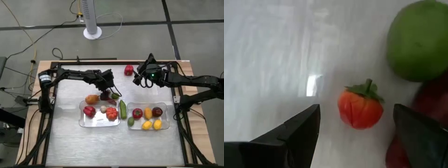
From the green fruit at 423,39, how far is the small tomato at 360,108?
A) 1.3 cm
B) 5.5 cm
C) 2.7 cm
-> B
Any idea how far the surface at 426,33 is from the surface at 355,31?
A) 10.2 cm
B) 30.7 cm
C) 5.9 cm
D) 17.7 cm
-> C
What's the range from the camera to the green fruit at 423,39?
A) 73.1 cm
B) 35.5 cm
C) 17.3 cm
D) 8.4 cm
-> D
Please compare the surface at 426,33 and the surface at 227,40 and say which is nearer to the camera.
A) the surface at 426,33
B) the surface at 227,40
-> A
